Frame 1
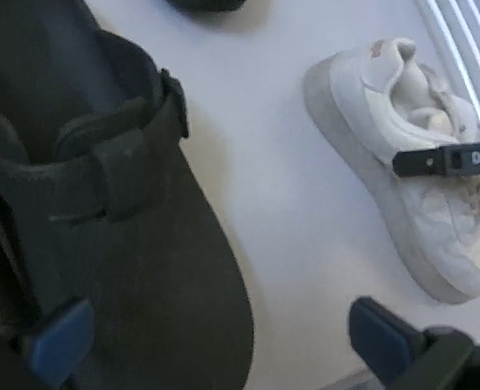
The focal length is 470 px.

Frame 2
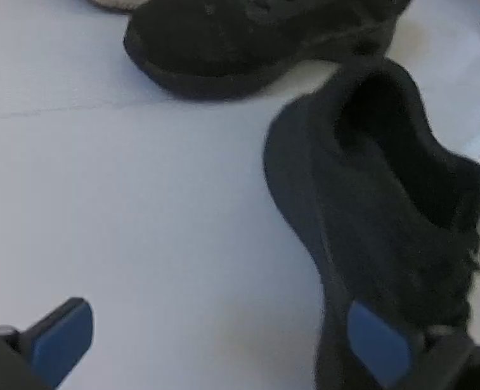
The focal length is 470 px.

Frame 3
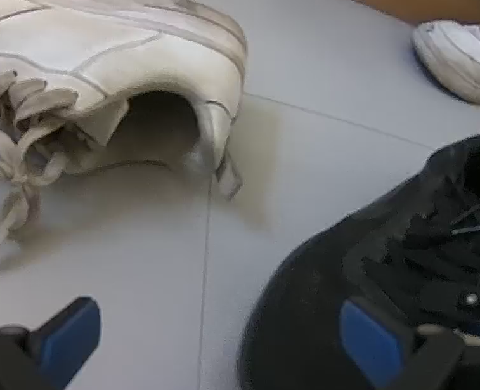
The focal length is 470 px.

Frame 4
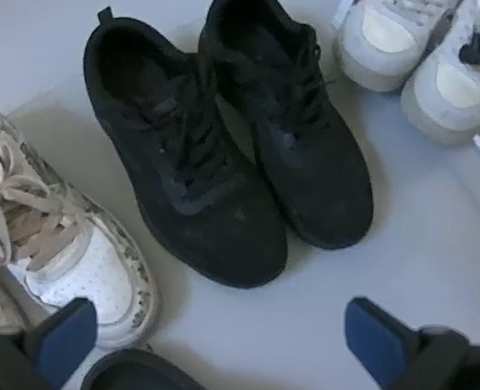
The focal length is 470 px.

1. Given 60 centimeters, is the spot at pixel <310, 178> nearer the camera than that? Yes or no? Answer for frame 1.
yes
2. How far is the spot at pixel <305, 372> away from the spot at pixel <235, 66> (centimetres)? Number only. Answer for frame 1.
23.0
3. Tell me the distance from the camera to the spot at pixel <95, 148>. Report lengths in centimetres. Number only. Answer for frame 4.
47.1
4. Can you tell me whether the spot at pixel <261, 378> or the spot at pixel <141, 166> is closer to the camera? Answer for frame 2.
spot at pixel <261, 378>
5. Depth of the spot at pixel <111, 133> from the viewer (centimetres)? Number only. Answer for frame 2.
30.7
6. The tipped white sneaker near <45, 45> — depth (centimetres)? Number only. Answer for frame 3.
22.3
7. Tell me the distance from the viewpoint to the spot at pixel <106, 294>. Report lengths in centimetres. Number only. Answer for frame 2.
25.4
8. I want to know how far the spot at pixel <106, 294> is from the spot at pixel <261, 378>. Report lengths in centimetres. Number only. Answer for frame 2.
10.1
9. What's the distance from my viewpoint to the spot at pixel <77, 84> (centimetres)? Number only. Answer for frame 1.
25.6
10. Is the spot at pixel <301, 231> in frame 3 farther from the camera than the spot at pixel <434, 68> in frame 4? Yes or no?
no
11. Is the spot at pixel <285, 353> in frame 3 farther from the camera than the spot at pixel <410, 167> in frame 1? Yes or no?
no
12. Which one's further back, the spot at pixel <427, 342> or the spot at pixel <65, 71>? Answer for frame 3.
spot at pixel <65, 71>
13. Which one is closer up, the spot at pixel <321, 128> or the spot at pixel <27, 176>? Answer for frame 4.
spot at pixel <27, 176>
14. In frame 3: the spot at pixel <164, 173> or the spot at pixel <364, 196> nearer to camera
spot at pixel <164, 173>
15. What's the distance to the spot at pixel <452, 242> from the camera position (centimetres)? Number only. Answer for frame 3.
24.6
